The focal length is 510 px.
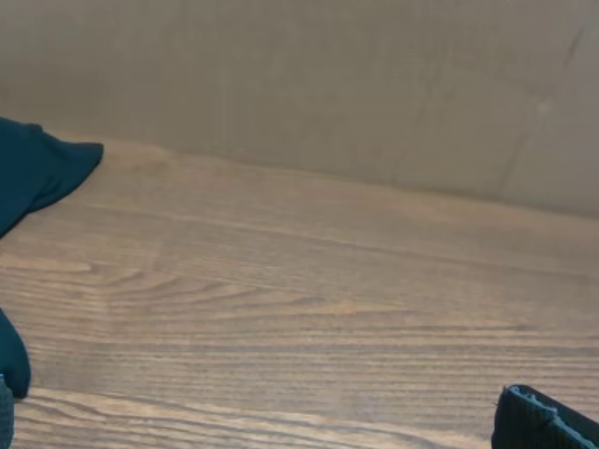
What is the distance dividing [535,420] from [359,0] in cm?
51.7

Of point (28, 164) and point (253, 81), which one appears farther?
point (253, 81)

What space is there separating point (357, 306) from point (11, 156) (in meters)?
0.341

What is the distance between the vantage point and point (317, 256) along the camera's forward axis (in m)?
0.469

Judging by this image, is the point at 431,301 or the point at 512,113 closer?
the point at 431,301

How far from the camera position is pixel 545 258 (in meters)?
0.576

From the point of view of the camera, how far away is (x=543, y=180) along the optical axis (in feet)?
2.249

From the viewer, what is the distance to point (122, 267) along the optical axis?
38.7 centimetres

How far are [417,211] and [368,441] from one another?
13.70 inches

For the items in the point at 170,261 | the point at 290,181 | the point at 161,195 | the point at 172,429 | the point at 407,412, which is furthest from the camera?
the point at 290,181

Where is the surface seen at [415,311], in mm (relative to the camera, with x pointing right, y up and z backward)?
(96, -72, -431)

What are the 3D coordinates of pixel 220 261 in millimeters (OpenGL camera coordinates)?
(-67, -31, -425)

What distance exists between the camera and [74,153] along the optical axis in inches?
19.60

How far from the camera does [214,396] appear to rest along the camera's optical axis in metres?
0.303

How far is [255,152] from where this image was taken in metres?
0.618

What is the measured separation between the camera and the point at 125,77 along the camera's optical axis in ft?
1.811

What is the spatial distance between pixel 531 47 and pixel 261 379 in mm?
481

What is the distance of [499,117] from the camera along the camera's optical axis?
2.054 feet

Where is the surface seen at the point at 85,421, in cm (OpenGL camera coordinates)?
(-11.7, -10.8, -26.6)

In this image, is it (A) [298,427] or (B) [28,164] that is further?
(B) [28,164]

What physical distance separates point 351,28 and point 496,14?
0.507 ft

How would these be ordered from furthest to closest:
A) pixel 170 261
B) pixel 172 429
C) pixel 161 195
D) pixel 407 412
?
pixel 161 195 → pixel 170 261 → pixel 407 412 → pixel 172 429

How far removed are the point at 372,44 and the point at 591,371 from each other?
37.5cm
